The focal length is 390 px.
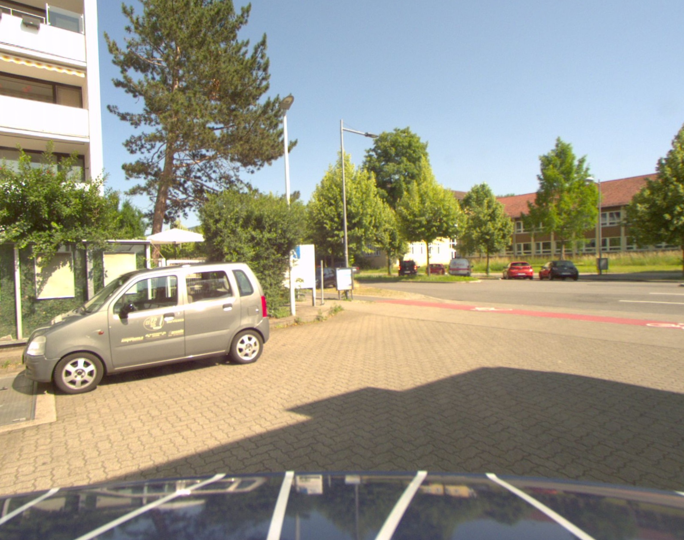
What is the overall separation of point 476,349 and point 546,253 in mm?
69124

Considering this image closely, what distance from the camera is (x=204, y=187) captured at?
18.0m

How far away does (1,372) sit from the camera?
5699 millimetres

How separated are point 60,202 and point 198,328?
386 centimetres

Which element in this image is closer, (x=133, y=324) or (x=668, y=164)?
(x=133, y=324)

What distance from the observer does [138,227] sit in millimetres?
9080

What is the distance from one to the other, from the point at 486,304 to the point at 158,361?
15.1m

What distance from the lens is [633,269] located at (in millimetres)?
39191

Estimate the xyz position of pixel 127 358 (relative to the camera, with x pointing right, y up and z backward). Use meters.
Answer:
(-2.87, -1.18, -4.85)

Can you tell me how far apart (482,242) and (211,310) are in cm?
3068

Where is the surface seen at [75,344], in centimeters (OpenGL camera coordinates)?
(-334, -93, -448)

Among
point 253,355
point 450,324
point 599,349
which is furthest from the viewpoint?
point 450,324

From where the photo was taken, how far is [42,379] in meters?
4.27

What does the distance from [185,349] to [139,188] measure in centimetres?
1022

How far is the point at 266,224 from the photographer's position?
8993mm

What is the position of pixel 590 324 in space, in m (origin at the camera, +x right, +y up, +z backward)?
(6.65, -1.50, -11.72)

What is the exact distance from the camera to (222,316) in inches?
223

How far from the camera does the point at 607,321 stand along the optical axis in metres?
12.6

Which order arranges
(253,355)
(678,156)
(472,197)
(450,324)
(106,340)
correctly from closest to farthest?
(106,340) < (253,355) < (450,324) < (678,156) < (472,197)

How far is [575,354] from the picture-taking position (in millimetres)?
7290

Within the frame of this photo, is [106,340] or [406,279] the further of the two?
[406,279]

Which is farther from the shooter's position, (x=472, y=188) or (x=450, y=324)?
(x=472, y=188)

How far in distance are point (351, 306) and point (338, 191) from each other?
33.7 ft
